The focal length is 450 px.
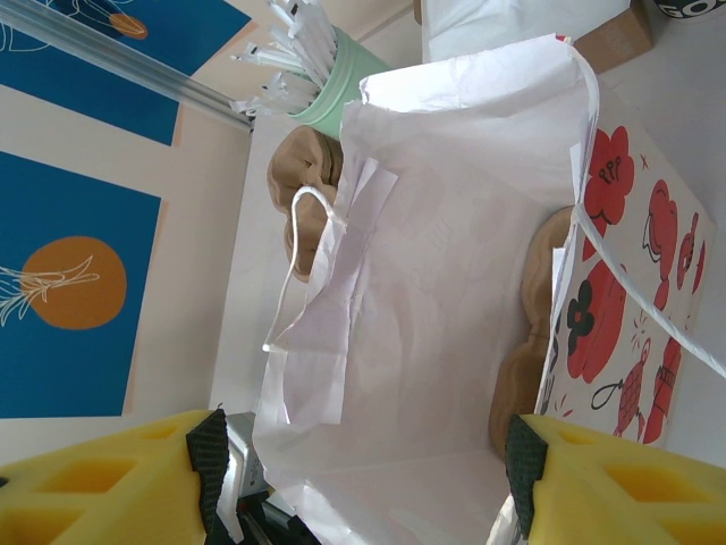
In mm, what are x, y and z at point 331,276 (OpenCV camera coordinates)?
(-15, 2, 238)

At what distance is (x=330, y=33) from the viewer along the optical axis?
42.9 centimetres

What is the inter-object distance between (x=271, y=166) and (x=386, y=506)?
19.36 inches

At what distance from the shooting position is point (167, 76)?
87.1cm

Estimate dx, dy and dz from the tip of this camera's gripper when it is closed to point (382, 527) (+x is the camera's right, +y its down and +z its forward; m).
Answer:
(0.009, 0.083, 0.110)

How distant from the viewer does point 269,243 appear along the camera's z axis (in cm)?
78.4

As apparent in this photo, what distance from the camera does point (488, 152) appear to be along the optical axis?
0.860 feet

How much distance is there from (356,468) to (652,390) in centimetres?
18.1

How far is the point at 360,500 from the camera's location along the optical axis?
22.5cm

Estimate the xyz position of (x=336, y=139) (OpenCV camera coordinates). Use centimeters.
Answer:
(-2.9, -15.9, 53.0)

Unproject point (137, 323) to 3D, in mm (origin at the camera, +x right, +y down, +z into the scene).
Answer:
(-416, 94, 827)

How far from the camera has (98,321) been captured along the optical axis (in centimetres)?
78.1

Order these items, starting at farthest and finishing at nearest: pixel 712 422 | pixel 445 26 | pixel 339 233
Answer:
pixel 445 26 → pixel 712 422 → pixel 339 233

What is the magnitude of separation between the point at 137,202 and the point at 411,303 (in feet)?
2.375

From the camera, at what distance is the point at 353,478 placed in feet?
0.820

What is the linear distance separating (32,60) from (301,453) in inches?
33.43

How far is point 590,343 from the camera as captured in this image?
0.606ft

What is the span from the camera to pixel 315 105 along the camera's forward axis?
1.511 ft

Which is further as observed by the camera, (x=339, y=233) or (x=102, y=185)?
(x=102, y=185)

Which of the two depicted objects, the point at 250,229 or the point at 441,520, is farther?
the point at 250,229

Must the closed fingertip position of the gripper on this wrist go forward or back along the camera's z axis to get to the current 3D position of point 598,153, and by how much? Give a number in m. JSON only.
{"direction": "forward", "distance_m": 0.079}

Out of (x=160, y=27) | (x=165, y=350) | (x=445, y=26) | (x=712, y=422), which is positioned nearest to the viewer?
(x=712, y=422)

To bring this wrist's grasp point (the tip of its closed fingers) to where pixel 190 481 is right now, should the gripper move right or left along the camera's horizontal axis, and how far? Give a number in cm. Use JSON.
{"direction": "left", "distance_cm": 3.1}

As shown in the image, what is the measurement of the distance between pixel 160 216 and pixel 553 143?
80.8 centimetres

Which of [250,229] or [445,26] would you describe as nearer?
[445,26]

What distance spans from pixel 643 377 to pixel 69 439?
845 mm

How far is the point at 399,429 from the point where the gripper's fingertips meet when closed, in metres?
0.214
